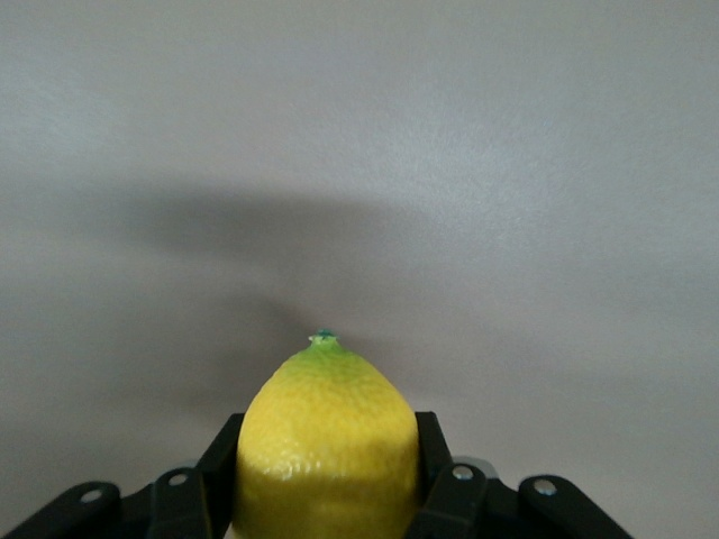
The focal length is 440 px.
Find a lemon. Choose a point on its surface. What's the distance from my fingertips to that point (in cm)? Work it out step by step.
Where the fingertips would meet: pixel (333, 429), depth ≈ 16.4 cm
Lemon: pixel (328, 444), depth ≈ 11.5 cm
Forward = object depth − fingertip depth = 11.5 − 16.4 = -4.9 cm
Right of the fingertips ≈ 0.2 cm
Down from the fingertips ≈ -1.4 cm
Distance = √(forward² + right² + down²) = √((-4.9)² + 0.2² + (-1.4)²) = 5.1 cm
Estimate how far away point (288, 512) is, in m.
0.110
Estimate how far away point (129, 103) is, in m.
0.226
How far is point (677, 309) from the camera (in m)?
0.241
